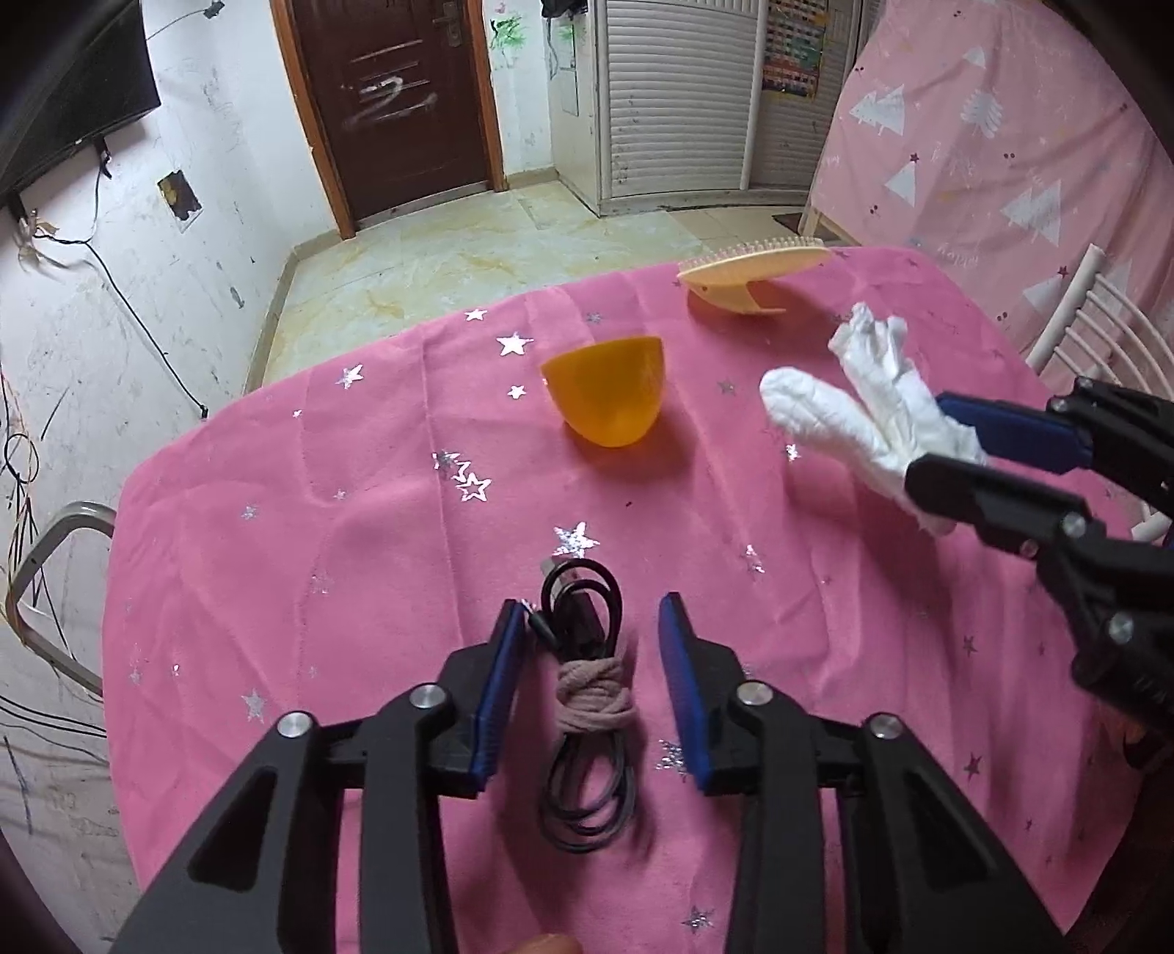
- I'm curious how wide the orange cup is. A rough figure will do. Tell me briefly.
- Around 36 millimetres, I'd say.
